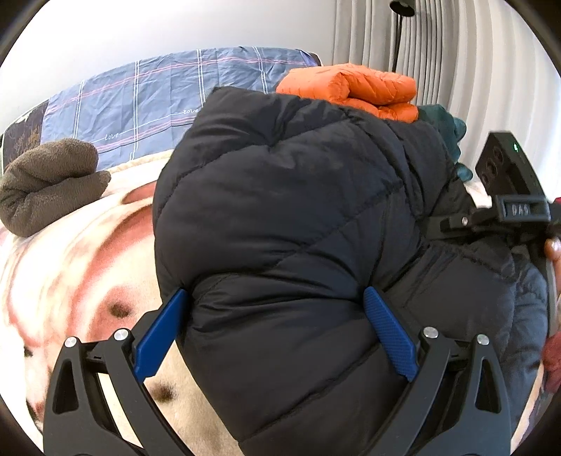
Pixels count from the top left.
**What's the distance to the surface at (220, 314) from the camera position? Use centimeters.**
I'd estimate 9 cm.

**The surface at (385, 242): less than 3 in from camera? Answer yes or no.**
no

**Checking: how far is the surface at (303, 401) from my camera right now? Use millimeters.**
65 mm or so.

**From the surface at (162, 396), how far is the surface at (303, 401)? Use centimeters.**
~8 cm

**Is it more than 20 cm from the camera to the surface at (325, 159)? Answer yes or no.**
no

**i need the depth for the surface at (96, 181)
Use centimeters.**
The surface at (96, 181) sits about 29 cm away.

